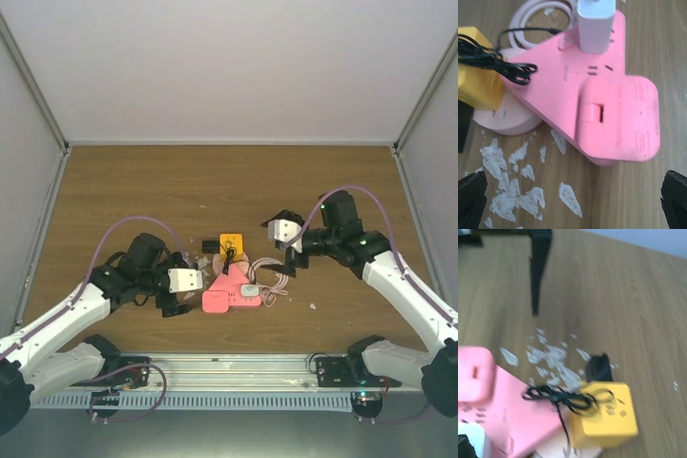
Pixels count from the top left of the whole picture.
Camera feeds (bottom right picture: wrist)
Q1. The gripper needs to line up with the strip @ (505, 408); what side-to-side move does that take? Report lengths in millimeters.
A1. left 82 millimeters

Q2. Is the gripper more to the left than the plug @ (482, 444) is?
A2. no

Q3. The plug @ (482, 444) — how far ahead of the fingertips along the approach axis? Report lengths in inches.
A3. about 2.6 inches

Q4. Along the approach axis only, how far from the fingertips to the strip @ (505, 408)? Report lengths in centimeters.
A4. about 12.7 centimeters

